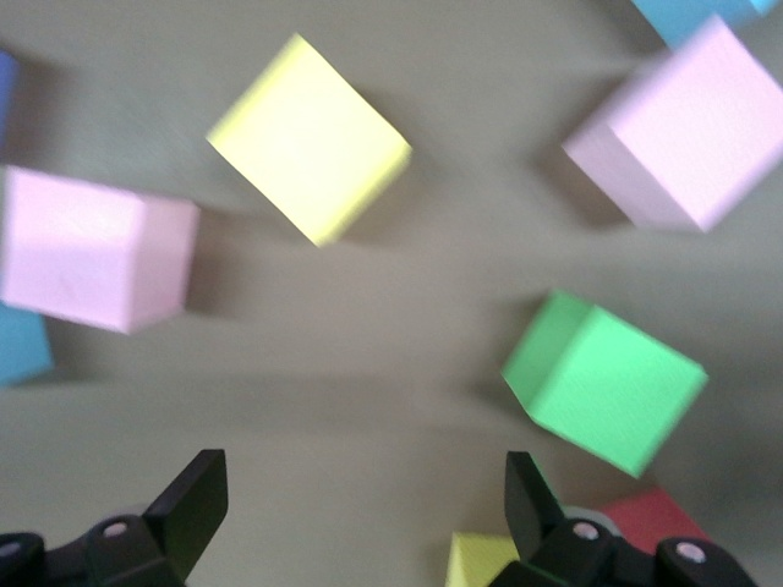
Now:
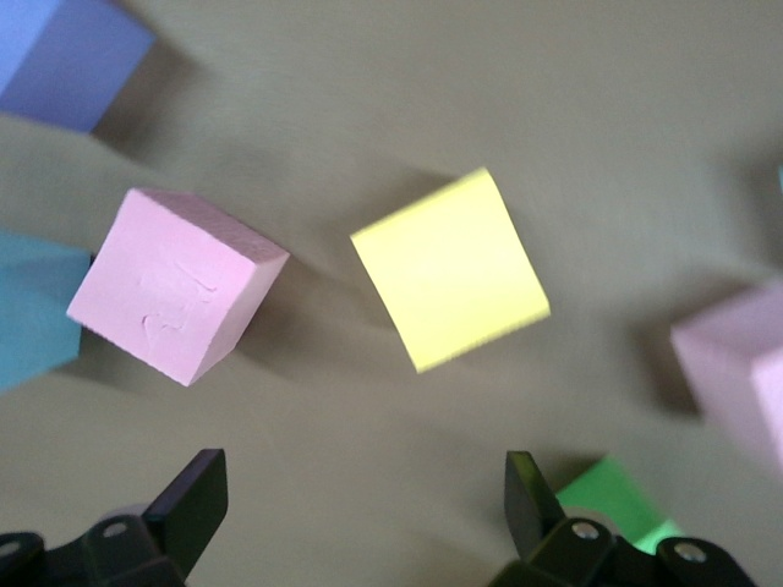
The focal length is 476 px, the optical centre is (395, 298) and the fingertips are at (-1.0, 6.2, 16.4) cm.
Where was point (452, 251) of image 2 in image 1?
[300, 121]
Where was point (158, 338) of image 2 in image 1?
[79, 290]
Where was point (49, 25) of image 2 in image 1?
out of view
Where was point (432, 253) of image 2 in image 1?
[283, 129]
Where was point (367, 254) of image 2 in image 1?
[230, 153]
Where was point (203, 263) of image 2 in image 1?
[97, 215]
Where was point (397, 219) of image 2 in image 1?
[241, 109]
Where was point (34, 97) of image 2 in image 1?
out of view
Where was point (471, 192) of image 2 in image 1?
[298, 62]
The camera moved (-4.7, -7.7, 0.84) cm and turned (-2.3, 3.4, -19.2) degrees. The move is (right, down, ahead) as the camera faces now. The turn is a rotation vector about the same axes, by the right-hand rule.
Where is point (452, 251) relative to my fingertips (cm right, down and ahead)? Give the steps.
Match in image 1: (300, 121)
Lens distortion: small
With the camera's turn undone = (300, 121) rotated by (2.3, -3.4, 19.2) degrees = (338, 70)
Shift in y = 70 - 251 = -181 px
Pixels from centre = 70 - 298 = -228 px
Depth = (focal length · move down - pixels from centre · move ahead) / shift = (476 · (-7.7) - (-228) · 0.84) / (-181) = (-3665.2 - (-191.52)) / (-181) = -3473.68 / (-181) = 19.2 cm
Right of the camera = (x - centre x) · depth / focal length = (452 - 395) · 19.2 / 476 = 2.3 cm
Down from the camera = (y - centre y) · depth / focal length = (251 - 298) · 19.2 / 476 = -1.9 cm
Offset = (right, down, depth) - fingertips = (2.3, -1.9, 19.2) - (-1.0, 6.2, 16.4) = (3.3, -8.1, 2.8) cm
Between the fingers? no
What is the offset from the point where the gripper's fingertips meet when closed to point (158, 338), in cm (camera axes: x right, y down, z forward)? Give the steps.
Match in image 1: (79, 290)
Lens distortion: small
With the camera's turn undone = (79, 290) rotated by (2.3, -3.4, 19.2) degrees = (60, 157)
Shift in y = 157 - 338 = -181 px
Pixels from centre = 157 - 298 = -141 px
Depth = (focal length · move down - pixels from centre · move ahead) / shift = (476 · (-7.7) - (-141) · 0.84) / (-181) = (-3665.2 - (-118.44)) / (-181) = -3546.76 / (-181) = 19.6 cm
Right of the camera = (x - centre x) · depth / focal length = (158 - 395) · 19.6 / 476 = -9.8 cm
Down from the camera = (y - centre y) · depth / focal length = (338 - 298) · 19.6 / 476 = 1.6 cm
Offset = (right, down, depth) - fingertips = (-9.8, 1.6, 19.6) - (-1.0, 6.2, 16.4) = (-8.8, -4.6, 3.2) cm
Between the fingers? no
